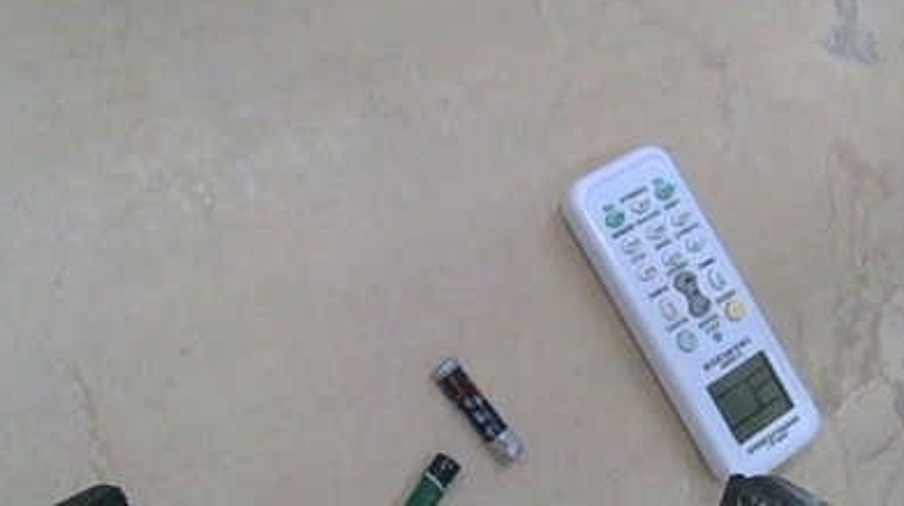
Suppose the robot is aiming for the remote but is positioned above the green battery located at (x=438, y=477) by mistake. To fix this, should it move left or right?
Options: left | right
right

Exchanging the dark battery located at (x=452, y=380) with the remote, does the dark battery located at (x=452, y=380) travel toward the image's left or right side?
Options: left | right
right

